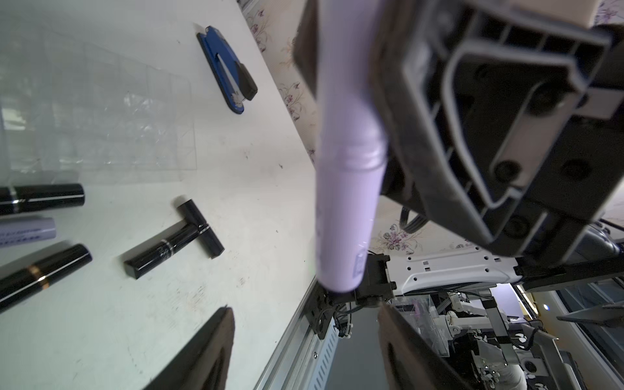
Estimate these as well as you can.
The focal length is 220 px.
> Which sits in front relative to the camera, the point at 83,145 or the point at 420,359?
point at 420,359
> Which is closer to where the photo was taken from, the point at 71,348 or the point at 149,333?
point at 71,348
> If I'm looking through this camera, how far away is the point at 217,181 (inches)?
13.7
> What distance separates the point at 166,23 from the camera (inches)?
14.7
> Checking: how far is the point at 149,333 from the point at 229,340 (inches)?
7.5
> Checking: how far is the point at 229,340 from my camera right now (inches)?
3.5
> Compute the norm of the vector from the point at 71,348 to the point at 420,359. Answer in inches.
10.0
